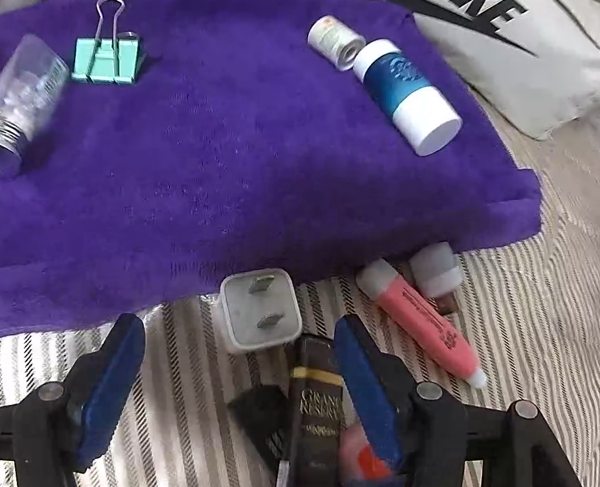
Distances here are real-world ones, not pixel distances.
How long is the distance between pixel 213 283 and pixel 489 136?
190 millimetres

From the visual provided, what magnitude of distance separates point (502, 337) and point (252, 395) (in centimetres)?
14.4

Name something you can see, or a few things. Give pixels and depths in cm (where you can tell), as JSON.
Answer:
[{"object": "blue-and-white bottle", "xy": [408, 95], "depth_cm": 19.2}, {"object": "purple towel", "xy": [187, 150], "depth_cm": 16.8}, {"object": "white plug adapter", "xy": [260, 310], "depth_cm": 12.1}, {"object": "pink highlighter", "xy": [423, 327], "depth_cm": 15.4}, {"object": "clear bottle", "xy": [24, 103]}, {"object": "green binder clip", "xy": [105, 57], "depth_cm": 16.6}]

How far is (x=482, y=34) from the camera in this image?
0.229 meters

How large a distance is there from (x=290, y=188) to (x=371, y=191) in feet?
0.147

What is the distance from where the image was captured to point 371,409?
0.275 ft

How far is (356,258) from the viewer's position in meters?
0.146

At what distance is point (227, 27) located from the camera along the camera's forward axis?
21.9cm

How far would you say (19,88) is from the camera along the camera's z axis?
12.6cm

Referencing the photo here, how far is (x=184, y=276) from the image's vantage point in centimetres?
11.5

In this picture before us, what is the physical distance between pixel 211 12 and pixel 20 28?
5.44 inches

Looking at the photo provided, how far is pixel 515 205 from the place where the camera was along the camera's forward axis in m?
0.170

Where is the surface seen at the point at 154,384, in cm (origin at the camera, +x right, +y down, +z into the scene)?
(-5.5, 5.6, 12.3)

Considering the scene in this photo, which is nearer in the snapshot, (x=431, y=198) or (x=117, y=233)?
(x=117, y=233)

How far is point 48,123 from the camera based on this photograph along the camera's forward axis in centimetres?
15.1

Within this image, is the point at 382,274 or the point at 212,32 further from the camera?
the point at 212,32

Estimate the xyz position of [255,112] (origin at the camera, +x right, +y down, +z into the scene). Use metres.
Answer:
(-0.024, -0.074, 0.191)

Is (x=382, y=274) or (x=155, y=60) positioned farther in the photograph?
(x=155, y=60)
